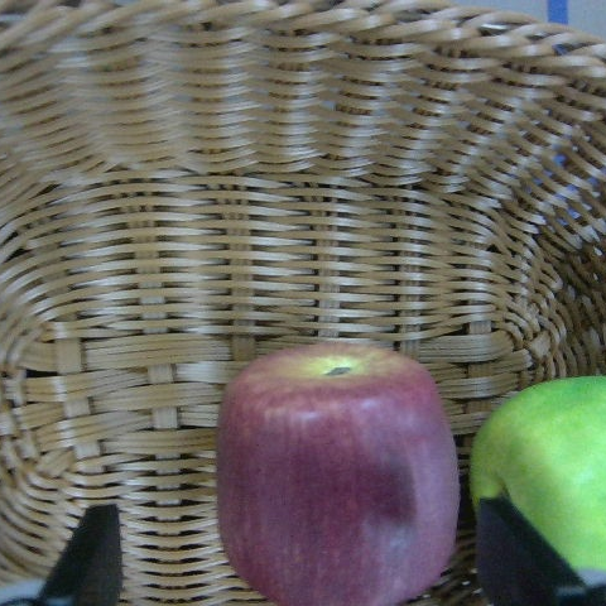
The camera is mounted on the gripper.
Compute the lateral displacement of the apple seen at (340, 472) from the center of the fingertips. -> Right by 1.3 centimeters.
